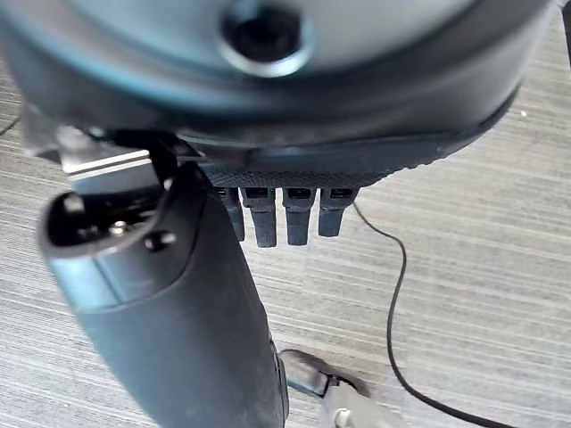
**Question:** The spot at (554,219) from the spot at (18,127), distance (inches)? Round it.
**Answer:** Roughly 58 in.

**Question:** Could you estimate how far the spot at (18,127) is from the camera (inches)? Round it.
**Answer:** The spot at (18,127) sits about 32 in away.

**Question:** In this photo, does the spot at (452,192) lie less than 55 in from the point the shot was taken from?
**Answer:** Yes.

**Question:** Can you tell how far the spot at (503,398) is from the camera (inches)? Round it.
**Answer:** It's about 21 in away.

**Question:** distance camera the spot at (554,219)
Give it in inches. Round it.
**Answer:** 24 in.

